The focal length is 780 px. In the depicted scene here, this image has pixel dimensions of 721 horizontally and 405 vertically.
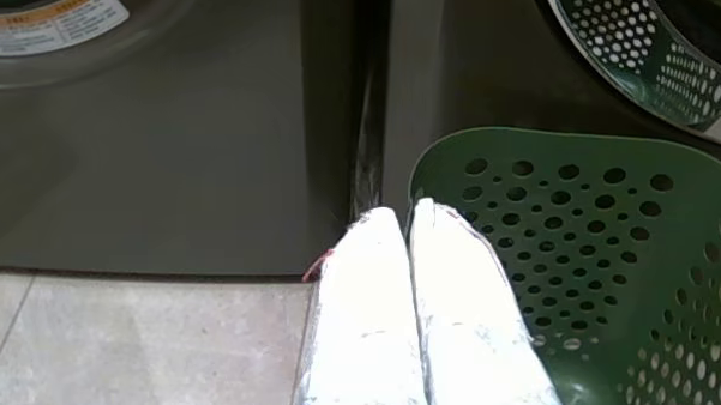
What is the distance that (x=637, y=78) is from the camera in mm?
611

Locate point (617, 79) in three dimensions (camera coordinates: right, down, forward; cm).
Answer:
(20.2, -9.5, 61.4)

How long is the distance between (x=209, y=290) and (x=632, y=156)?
51.2cm

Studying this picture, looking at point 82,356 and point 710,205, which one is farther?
point 82,356

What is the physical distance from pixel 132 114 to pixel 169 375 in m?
0.295

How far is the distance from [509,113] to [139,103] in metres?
0.336

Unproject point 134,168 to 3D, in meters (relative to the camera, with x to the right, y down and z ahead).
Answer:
(-0.225, -0.034, 0.782)

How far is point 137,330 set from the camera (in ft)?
2.889

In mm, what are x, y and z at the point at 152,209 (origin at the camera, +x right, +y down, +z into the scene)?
(-219, 8, 826)

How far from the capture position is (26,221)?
84.6cm

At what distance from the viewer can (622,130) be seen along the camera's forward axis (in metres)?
0.656

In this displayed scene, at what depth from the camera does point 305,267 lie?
0.894m

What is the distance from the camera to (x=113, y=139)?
29.76 inches

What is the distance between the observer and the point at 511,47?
0.626 m

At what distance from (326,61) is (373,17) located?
0.057 metres

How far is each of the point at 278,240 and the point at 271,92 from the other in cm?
20.5

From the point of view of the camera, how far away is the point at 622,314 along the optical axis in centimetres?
75.7

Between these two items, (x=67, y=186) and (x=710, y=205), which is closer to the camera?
(x=710, y=205)

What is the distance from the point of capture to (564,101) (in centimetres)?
65.4

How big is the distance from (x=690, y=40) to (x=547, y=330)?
332 mm
